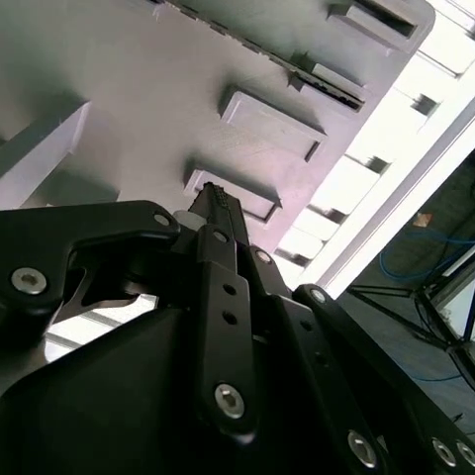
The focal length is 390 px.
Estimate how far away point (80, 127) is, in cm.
22.0
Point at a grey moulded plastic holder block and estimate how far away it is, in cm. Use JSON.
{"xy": [245, 113], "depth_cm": 20.4}
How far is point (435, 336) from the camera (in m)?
1.024
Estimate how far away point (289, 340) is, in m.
0.089
